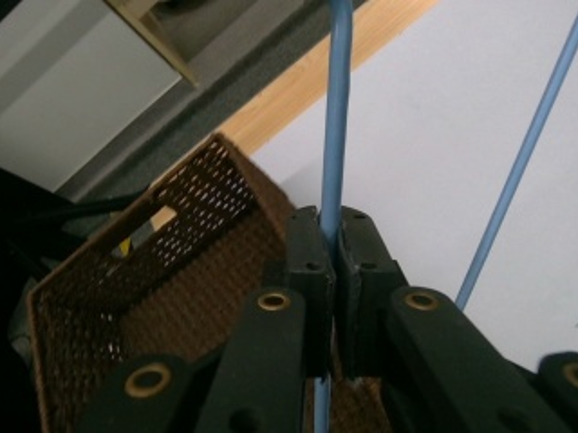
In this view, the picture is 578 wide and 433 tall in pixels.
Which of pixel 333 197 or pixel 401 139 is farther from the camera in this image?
pixel 401 139

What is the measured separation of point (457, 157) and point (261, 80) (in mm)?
1090

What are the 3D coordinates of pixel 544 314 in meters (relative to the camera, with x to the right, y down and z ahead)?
(0.199, 0.077, 0.305)

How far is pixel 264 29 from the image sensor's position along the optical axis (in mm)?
1420

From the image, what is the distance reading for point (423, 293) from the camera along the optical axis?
0.075 m

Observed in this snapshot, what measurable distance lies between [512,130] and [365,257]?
34.7cm

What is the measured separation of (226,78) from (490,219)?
4.139ft

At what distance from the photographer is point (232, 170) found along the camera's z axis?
39.8cm

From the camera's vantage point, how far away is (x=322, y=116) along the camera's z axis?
459mm

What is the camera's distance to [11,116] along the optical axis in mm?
1239

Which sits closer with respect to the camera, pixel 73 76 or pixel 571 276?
pixel 571 276

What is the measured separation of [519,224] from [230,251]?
28.7 centimetres

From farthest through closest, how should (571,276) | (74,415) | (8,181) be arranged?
(8,181) → (74,415) → (571,276)

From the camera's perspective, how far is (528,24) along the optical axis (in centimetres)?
38.9

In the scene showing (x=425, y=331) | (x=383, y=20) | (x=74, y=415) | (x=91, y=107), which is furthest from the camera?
(x=91, y=107)

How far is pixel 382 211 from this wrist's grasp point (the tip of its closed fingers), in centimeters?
28.9

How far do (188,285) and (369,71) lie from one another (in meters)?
0.325

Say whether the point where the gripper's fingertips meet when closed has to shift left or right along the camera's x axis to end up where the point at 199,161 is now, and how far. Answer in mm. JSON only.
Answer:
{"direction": "left", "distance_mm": 93}

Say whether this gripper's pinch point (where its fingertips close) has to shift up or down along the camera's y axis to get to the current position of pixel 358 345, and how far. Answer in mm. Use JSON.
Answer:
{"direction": "down", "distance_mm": 20}

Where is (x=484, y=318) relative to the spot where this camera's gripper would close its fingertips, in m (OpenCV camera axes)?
(0.152, 0.076, 0.208)

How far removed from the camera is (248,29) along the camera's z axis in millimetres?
1458

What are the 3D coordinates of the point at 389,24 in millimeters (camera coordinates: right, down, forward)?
(124, -238, 483)

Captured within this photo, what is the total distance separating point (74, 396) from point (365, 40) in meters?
0.506

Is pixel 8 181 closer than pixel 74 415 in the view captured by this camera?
No

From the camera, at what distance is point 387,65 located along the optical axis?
44.5 centimetres

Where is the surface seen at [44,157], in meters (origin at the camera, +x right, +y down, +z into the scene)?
(-0.876, -0.210, 1.388)

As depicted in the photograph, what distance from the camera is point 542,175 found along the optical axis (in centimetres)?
33.8
